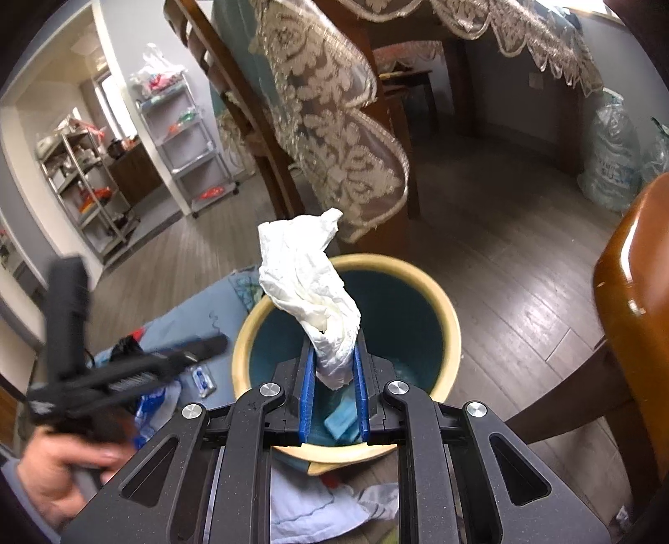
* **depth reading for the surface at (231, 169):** 1482 mm.
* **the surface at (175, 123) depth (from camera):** 1083 mm.
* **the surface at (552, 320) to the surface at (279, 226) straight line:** 627 mm.
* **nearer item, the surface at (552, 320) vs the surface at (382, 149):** The surface at (382, 149).
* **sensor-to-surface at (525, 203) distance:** 714 mm.
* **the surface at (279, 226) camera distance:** 129 mm.
